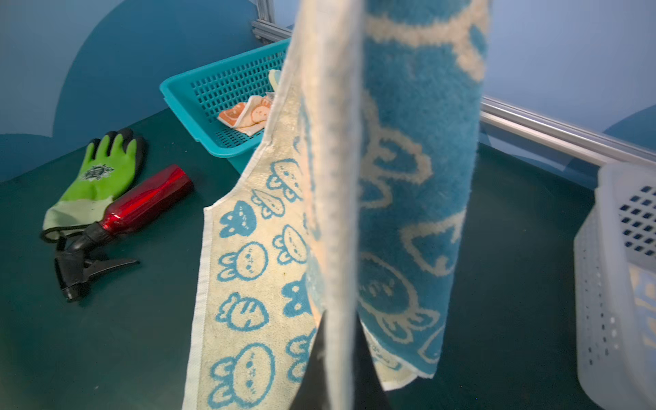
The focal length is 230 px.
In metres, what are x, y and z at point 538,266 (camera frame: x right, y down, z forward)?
(0.273, 0.096, 0.300)

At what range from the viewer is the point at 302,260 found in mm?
302

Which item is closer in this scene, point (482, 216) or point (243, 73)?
point (482, 216)

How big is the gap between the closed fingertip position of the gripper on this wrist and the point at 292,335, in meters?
0.194

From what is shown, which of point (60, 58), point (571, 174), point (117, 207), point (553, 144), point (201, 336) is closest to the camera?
point (201, 336)

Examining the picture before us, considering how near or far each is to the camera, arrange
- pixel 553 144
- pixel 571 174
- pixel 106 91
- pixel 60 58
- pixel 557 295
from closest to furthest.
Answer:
pixel 557 295
pixel 553 144
pixel 571 174
pixel 60 58
pixel 106 91

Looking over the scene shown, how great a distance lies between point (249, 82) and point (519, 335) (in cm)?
59.7

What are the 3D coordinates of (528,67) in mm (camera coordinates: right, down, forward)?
(312, -177, 359)

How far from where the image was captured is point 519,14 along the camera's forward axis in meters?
0.334

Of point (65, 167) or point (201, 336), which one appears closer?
point (201, 336)

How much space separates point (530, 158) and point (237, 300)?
0.525m

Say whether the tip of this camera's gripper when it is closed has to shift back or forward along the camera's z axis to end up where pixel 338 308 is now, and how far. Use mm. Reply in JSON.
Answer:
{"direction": "back", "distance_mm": 21}

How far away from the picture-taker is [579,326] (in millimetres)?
255

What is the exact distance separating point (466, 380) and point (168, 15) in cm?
79.0

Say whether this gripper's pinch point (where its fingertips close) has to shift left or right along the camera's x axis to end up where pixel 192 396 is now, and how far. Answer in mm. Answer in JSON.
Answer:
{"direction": "left", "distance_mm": 135}

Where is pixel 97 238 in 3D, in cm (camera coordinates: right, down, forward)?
(-31.1, 6.4, 30.8)

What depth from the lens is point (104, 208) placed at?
35.6cm

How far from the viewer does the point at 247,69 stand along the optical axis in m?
0.497

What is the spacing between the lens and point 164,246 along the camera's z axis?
32.9 centimetres

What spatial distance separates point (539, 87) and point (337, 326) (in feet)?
1.574

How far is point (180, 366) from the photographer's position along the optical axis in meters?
0.243

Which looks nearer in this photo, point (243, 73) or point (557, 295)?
point (557, 295)

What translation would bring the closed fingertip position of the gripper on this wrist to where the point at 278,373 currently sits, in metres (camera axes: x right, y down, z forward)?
(-0.051, 0.127, 0.140)

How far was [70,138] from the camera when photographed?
478mm

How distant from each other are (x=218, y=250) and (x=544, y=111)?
546 mm

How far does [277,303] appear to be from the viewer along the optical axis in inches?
10.79

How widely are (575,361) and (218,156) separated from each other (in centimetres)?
45.1
